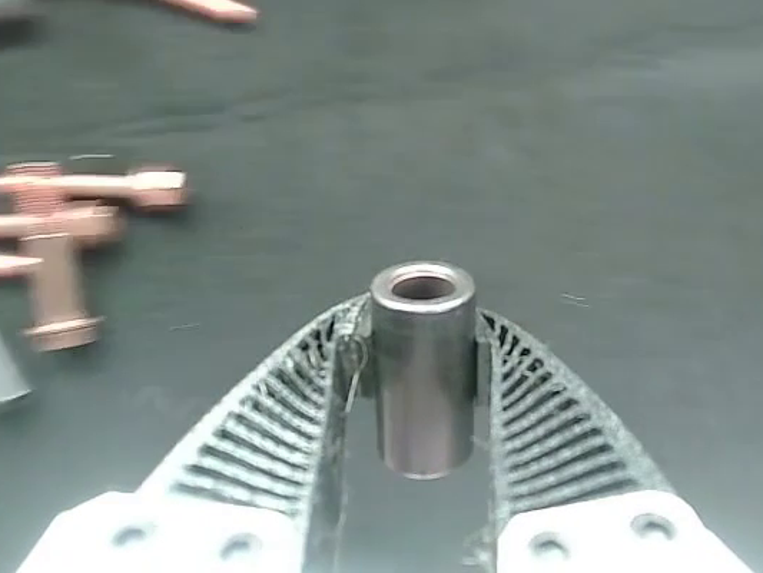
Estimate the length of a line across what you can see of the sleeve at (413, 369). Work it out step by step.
True size ≈ 1.9 cm
Opposite edges: (374, 371), (476, 368)
Apparent size = √((476 − 374)² + (371 − 368)²) = 102 px
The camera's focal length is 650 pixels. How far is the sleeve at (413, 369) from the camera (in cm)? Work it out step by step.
Depth = focal length × true size ÷ apparent size = 650 × 1.9 ÷ 102 = 12.1 cm
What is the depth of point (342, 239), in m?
0.290
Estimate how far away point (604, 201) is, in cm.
29.4
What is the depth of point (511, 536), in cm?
7.5
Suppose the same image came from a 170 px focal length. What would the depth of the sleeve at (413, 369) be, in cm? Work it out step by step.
Depth = focal length × true size ÷ apparent size = 170 × 1.9 ÷ 102 = 3.2 cm
